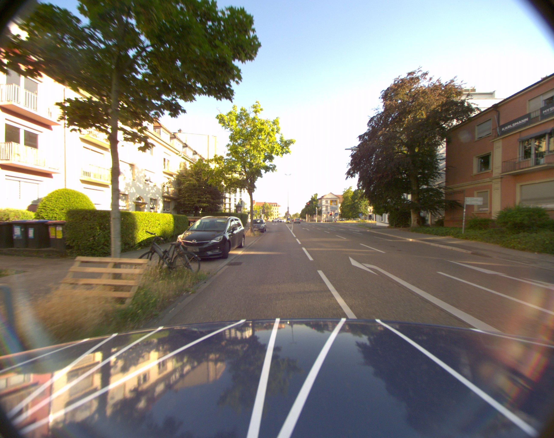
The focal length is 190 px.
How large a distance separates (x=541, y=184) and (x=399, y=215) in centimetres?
1613

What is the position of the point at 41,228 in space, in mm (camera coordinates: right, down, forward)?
(-8850, 281, 7285)

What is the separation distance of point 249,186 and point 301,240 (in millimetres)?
9225

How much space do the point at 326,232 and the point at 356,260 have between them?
47.0 ft

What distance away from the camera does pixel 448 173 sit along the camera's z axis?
71.7ft

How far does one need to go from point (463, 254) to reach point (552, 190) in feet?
34.7

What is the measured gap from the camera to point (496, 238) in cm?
1176

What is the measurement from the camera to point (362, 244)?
1238cm

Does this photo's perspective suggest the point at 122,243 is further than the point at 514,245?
No

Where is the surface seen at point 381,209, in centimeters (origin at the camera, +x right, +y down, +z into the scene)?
(1666, -181, 3128)

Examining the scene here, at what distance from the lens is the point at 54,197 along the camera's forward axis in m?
10.9

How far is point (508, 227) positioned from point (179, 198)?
28961 millimetres

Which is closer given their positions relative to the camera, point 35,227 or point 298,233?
point 35,227

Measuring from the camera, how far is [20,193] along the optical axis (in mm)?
10820

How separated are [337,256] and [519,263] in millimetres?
7167

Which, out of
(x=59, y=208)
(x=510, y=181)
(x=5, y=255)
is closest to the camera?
(x=5, y=255)

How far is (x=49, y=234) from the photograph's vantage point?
729cm

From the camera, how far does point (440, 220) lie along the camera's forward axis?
79.1ft

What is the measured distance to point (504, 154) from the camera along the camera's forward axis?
15.8 m

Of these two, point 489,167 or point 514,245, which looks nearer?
point 514,245

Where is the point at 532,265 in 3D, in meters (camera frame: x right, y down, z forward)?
(9.80, 1.69, 7.51)

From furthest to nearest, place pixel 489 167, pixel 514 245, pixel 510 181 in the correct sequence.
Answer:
1. pixel 489 167
2. pixel 510 181
3. pixel 514 245

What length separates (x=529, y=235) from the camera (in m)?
10.3
